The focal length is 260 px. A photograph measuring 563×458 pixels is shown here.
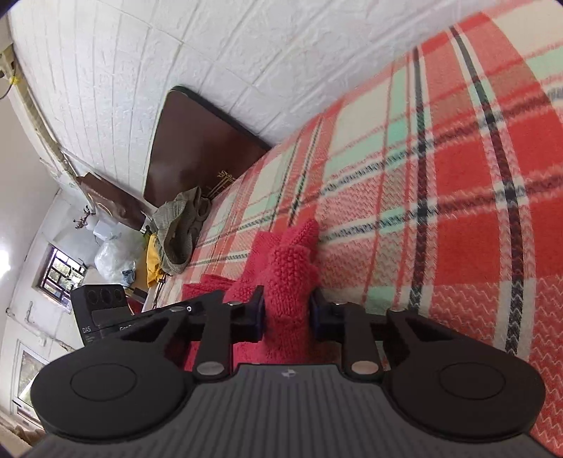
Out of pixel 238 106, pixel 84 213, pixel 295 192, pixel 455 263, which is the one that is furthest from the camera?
pixel 84 213

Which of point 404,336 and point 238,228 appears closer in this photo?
point 404,336

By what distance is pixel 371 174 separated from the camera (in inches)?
7.13

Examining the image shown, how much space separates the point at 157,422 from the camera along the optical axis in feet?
0.111

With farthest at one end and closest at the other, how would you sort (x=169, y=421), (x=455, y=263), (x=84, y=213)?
(x=84, y=213) > (x=455, y=263) > (x=169, y=421)

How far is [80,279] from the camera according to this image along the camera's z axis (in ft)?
6.609

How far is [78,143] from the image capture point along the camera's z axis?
2.738 ft

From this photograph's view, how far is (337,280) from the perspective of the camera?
164 mm

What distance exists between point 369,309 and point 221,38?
409 millimetres

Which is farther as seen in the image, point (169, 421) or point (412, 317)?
point (412, 317)

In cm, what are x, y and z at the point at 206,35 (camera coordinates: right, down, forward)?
(-12.9, -30.0, 31.6)

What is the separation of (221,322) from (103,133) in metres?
0.934

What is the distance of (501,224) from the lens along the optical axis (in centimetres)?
8.6

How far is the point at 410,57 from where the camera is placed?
19.9 centimetres

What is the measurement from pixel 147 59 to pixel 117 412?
21.99 inches

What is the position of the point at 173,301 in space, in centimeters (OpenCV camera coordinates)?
(-29.8, 18.7, 61.2)

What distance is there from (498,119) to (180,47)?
462mm

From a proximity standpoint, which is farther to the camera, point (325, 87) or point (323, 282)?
point (325, 87)

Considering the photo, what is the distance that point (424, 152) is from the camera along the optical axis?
0.143m

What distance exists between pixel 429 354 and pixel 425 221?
3.37 inches

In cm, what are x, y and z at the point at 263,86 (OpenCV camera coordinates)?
(-4.3, -23.2, 38.9)

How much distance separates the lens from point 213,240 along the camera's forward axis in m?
0.508

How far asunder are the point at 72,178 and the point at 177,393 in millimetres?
1794
